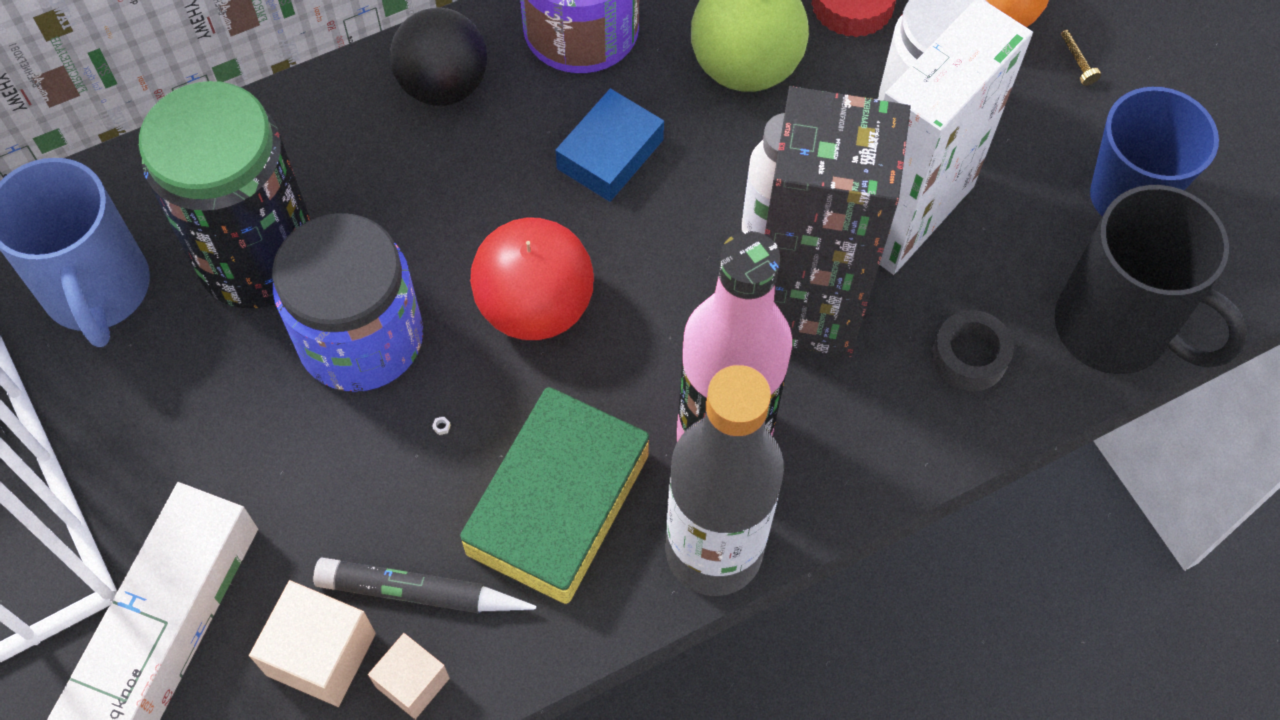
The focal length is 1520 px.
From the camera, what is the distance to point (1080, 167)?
105.8 centimetres

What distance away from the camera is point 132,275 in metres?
0.983

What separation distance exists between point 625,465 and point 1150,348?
33.9cm

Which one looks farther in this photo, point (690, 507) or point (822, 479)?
point (822, 479)

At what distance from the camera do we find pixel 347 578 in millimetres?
908

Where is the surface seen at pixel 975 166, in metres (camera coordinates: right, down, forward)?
(0.223, -0.128, 1.010)

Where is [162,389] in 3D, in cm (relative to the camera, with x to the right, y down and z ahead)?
(-30.8, 1.9, 97.9)

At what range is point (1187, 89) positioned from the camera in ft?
3.567

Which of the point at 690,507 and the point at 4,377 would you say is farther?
the point at 4,377

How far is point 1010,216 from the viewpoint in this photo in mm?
1040

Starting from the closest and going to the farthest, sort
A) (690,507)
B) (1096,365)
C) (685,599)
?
(690,507), (685,599), (1096,365)

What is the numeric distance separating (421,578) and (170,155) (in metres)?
0.288

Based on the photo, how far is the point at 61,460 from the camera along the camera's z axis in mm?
957

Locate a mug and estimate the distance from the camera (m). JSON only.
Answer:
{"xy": [1156, 256], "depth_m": 0.982}

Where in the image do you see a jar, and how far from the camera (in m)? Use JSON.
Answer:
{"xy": [347, 302], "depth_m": 0.899}

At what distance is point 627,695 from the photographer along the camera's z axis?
1.750 metres

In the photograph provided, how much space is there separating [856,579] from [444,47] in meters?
1.000

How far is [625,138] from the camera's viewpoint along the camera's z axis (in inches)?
40.84

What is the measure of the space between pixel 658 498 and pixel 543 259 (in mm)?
165
